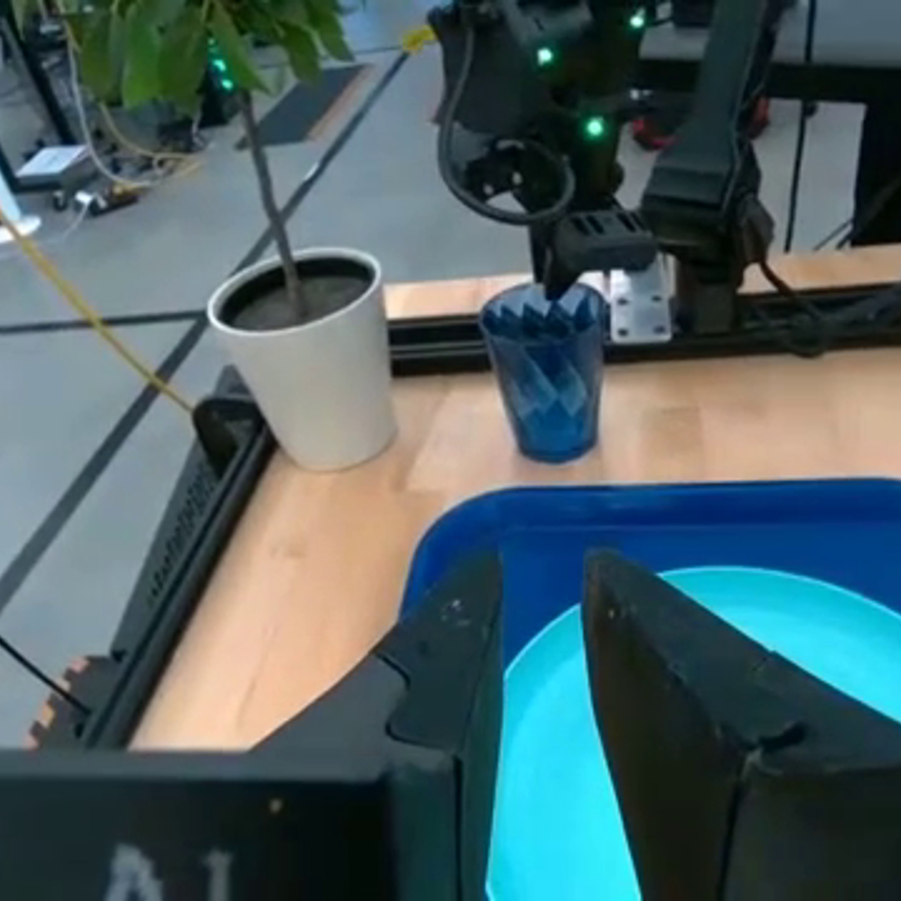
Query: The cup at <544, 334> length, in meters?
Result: 0.122 m
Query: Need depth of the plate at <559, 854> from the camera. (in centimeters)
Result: 37.1 cm
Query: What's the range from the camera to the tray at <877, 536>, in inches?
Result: 20.0 in
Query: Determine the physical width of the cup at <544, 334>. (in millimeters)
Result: 76 mm
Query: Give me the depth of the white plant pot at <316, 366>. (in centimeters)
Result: 56.8 cm
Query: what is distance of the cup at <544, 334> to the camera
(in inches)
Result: 21.9 in
